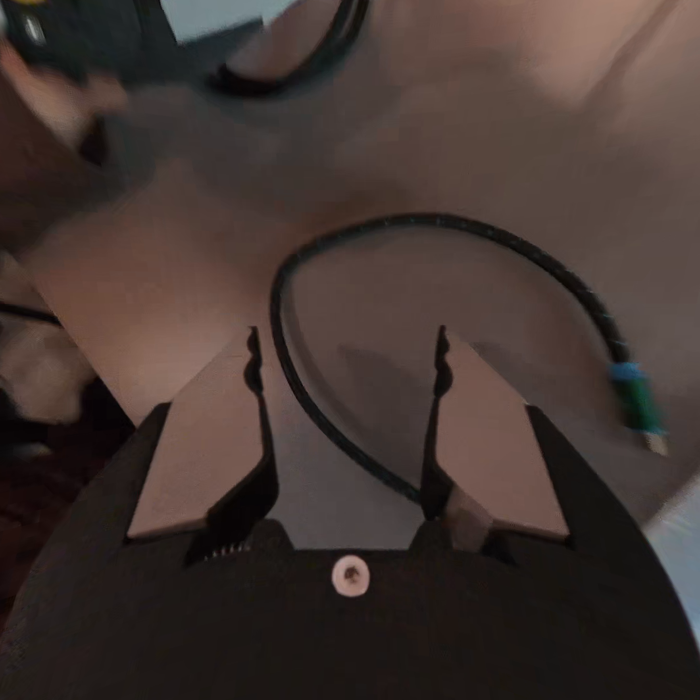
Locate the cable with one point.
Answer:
(455,222)

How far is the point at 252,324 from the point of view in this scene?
0.203 meters

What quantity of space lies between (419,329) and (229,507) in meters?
0.145

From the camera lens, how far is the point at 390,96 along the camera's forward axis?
0.209m

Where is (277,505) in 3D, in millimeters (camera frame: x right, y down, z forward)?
(-42, 91, 185)

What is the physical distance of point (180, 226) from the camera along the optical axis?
0.723 ft

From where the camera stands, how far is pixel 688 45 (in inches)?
7.25

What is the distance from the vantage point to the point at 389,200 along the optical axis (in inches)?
7.86

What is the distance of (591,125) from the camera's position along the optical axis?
0.187 metres

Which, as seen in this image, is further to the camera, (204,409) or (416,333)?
(416,333)

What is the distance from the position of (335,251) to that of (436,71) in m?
0.132

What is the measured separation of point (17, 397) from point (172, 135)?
1.423 metres

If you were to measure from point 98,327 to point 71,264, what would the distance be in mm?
54

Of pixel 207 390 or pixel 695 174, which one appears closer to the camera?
pixel 207 390

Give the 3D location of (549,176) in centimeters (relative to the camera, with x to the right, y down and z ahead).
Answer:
(11.5, -10.0, 18.6)

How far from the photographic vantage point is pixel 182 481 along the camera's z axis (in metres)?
0.067

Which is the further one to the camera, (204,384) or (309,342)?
(309,342)

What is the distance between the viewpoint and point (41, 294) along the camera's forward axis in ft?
0.758
